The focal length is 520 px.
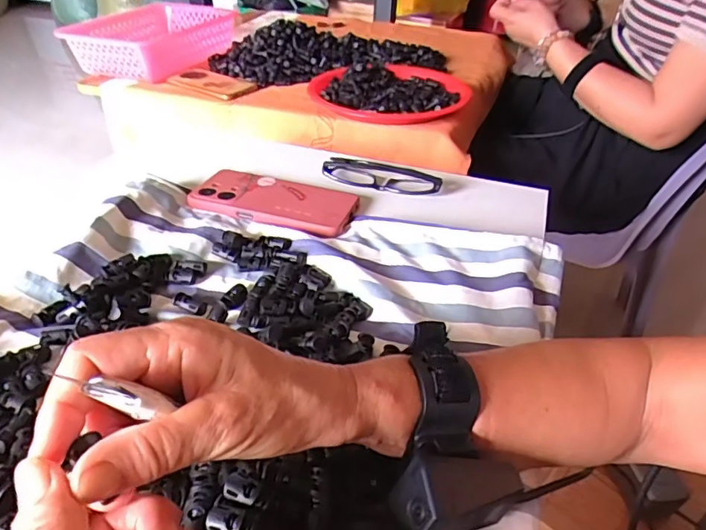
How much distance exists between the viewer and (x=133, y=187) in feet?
1.712

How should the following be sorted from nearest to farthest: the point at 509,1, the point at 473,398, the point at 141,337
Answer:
the point at 141,337 < the point at 473,398 < the point at 509,1

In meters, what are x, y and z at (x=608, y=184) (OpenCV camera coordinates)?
(0.411, -0.129, 0.845)

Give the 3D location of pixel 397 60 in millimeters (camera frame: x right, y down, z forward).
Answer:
(85, -392, 1005)

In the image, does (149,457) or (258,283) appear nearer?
(149,457)

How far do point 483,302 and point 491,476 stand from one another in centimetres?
17.6

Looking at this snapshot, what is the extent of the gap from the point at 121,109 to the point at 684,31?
898 millimetres

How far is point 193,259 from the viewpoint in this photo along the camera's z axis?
472mm

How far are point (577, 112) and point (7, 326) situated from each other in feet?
2.795

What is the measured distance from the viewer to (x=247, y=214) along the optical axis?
1.728ft

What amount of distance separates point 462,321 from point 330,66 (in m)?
0.714

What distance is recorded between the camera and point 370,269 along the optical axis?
0.460m

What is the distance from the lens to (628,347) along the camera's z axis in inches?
12.91

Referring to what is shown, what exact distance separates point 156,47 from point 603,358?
1.114 m

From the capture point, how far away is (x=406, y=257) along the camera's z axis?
0.478m

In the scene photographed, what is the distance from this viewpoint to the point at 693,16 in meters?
0.738

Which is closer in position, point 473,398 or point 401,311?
point 473,398

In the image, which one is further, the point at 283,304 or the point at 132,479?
the point at 283,304

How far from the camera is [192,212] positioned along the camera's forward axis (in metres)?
0.537

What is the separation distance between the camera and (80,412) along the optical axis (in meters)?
0.200

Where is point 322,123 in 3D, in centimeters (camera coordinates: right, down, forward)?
(-4.8, -22.5, 83.1)

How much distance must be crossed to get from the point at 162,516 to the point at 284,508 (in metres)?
0.086

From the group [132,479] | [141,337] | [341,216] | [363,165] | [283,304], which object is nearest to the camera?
[132,479]
